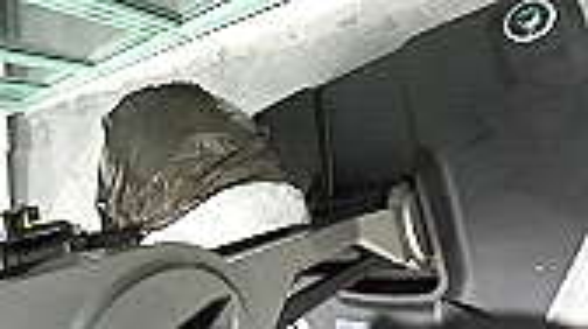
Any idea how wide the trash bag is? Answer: Approx. 227mm.
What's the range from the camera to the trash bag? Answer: Approx. 428mm.
